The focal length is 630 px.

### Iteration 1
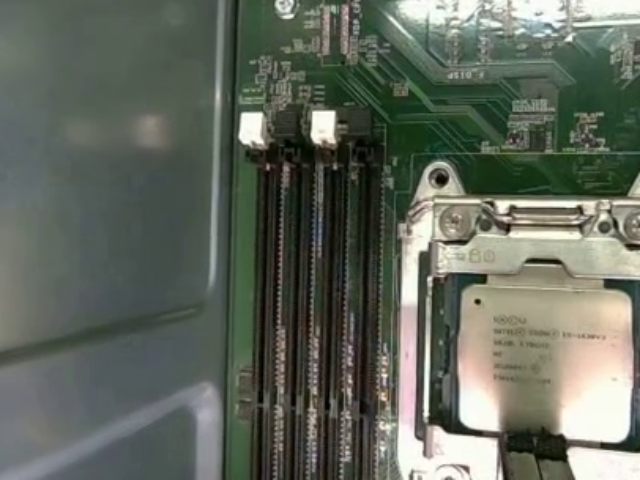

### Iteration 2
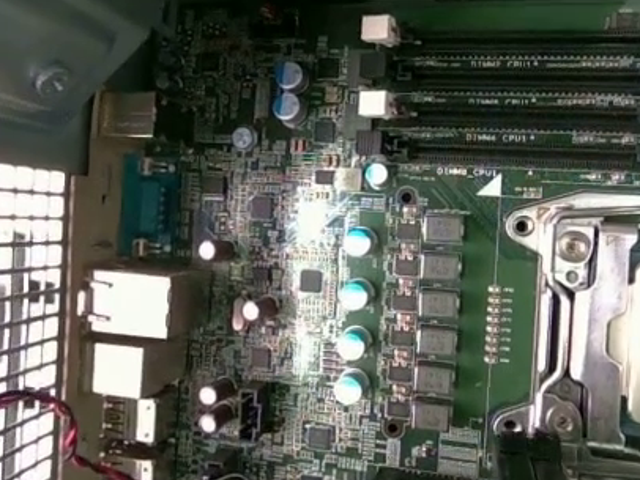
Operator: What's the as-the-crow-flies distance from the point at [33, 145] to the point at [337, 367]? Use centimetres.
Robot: About 10.1 centimetres
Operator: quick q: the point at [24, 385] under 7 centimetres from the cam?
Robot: No
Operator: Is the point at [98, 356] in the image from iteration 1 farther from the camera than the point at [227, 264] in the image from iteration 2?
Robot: No
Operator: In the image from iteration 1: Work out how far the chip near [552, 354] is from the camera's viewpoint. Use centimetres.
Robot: About 15.9 centimetres
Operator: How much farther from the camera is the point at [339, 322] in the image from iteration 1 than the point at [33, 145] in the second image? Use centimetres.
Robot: 3.3 centimetres
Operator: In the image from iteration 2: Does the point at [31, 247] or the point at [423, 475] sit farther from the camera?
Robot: The point at [423, 475]
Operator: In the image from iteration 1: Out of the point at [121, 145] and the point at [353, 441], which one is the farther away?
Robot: The point at [353, 441]
